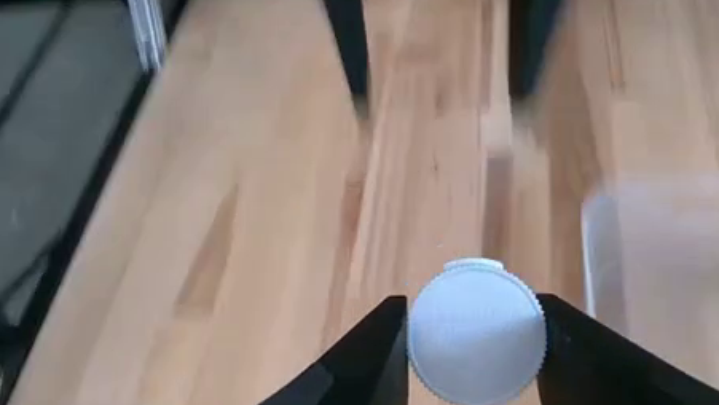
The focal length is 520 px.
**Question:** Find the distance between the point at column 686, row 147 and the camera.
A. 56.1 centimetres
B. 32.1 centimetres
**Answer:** B

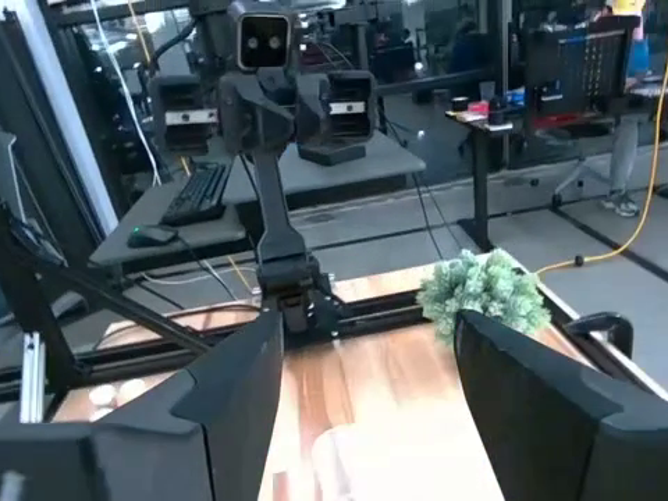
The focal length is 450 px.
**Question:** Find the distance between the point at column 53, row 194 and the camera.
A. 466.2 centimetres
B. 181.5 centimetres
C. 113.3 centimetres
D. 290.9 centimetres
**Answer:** D

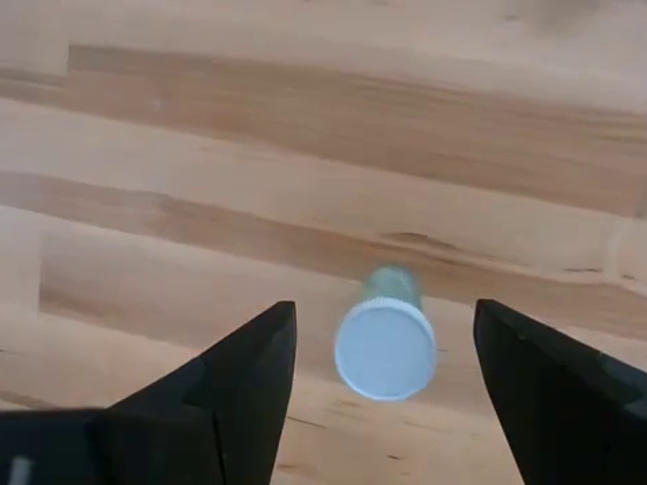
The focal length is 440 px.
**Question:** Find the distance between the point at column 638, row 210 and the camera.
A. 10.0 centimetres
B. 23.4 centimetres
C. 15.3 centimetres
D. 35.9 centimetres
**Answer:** C

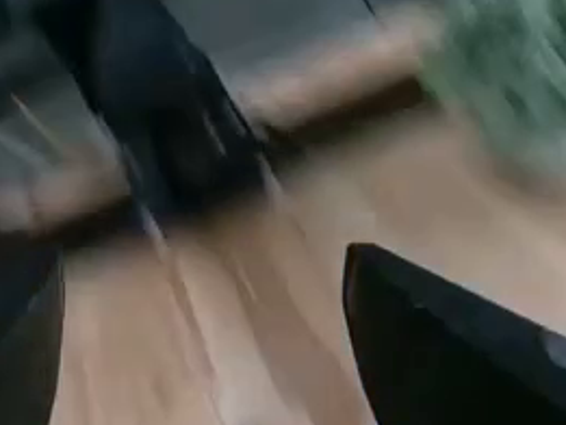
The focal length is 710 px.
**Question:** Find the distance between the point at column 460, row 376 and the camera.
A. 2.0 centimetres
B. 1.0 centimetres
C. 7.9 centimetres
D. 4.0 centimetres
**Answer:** C

